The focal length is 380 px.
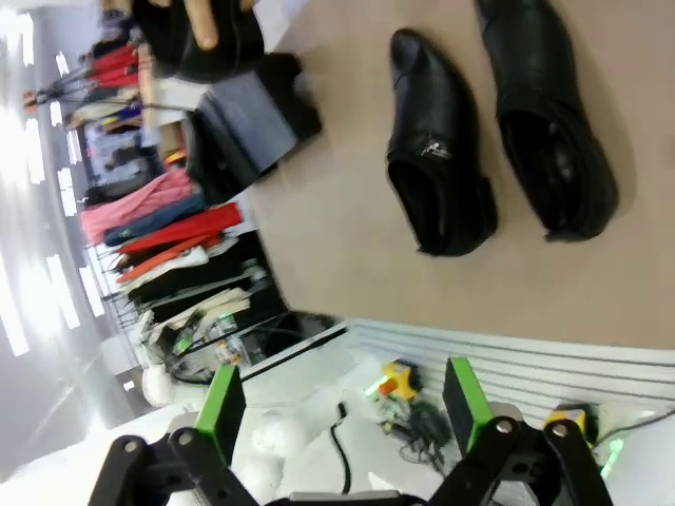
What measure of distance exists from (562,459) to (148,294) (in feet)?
7.002

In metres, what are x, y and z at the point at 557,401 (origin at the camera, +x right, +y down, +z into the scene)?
(0.395, 0.254, 0.580)

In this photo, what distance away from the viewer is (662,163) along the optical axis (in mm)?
237

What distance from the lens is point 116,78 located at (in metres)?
2.871

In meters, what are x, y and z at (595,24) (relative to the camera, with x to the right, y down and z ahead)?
(0.226, -0.207, 0.235)

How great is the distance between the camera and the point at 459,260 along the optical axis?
507mm

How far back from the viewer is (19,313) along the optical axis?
2745 mm

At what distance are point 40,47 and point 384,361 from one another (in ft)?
26.087

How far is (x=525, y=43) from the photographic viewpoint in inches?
10.07

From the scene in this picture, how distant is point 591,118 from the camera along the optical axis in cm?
28.2

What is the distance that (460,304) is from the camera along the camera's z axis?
53.5 centimetres

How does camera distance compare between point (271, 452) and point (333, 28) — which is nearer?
point (333, 28)

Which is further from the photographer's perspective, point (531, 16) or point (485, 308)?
point (485, 308)

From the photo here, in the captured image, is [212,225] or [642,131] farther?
[212,225]

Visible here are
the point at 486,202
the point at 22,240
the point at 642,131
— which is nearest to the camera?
the point at 642,131

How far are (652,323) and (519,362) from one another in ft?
1.221

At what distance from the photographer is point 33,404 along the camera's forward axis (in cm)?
235.5

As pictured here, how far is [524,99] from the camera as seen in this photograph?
0.246m

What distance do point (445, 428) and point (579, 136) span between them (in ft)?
2.801

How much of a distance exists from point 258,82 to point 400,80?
30.2 centimetres

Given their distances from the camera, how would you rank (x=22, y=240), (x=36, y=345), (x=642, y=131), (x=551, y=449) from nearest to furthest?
(x=551, y=449), (x=642, y=131), (x=36, y=345), (x=22, y=240)

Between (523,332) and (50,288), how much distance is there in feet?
17.288

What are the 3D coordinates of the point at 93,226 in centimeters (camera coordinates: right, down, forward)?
(-135.8, -18.8, 182.9)
